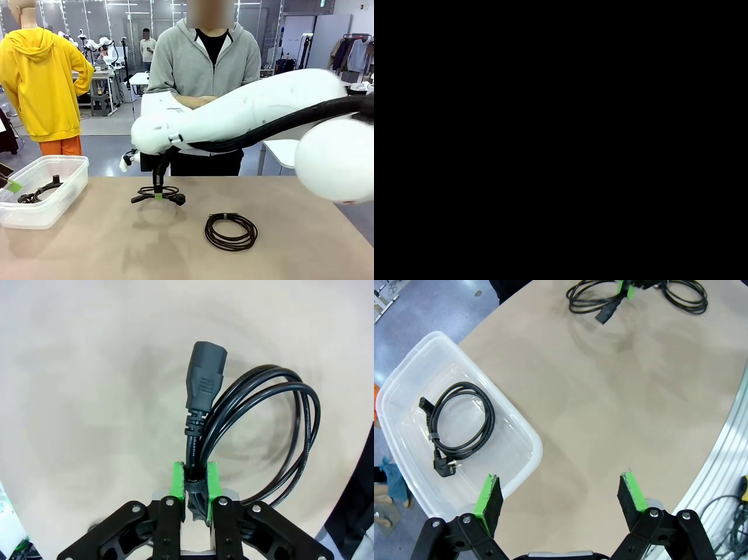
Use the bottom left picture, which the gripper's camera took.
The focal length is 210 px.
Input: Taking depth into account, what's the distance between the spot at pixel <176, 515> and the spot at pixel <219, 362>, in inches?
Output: 3.4 in
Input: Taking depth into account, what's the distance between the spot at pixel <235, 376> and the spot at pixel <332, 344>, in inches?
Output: 4.8 in
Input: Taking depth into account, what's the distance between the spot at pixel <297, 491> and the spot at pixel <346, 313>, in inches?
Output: 9.5 in
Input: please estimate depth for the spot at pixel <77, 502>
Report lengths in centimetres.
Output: 26.5 cm
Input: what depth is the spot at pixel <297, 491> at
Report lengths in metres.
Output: 0.256 m
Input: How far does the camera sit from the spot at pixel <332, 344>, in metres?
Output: 0.181 m
